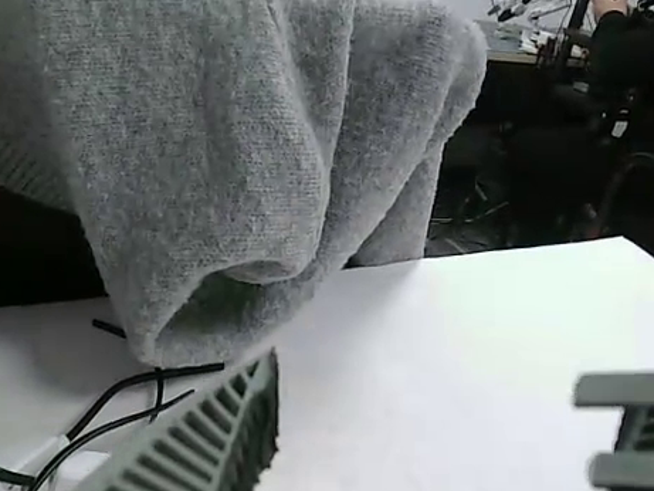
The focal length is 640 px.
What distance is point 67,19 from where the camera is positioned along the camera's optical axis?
0.329 meters

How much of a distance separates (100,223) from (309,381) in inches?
7.08

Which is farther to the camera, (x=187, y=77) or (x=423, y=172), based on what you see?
(x=423, y=172)

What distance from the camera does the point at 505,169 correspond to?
1839 mm

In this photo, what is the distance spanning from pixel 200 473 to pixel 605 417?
44.2 cm

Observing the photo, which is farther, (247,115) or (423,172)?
(423,172)

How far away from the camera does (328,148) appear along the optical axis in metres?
0.389

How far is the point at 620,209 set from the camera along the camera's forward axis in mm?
1695

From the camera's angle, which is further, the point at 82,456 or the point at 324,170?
the point at 324,170

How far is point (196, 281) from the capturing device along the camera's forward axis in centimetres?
36.4

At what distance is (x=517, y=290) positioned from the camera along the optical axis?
60.9 cm

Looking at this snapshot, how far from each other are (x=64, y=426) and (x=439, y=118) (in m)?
0.305

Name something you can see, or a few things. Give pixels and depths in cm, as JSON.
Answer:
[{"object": "grey sweater", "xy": [190, 117], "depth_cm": 35.5}]

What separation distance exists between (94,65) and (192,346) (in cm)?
17.6

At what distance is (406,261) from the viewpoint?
2.054 ft

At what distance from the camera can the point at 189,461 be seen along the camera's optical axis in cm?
9.4

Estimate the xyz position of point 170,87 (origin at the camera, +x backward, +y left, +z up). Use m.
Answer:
(-0.350, 0.086, 0.087)

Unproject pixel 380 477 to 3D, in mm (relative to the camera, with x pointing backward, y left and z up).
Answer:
(-383, -32, -138)
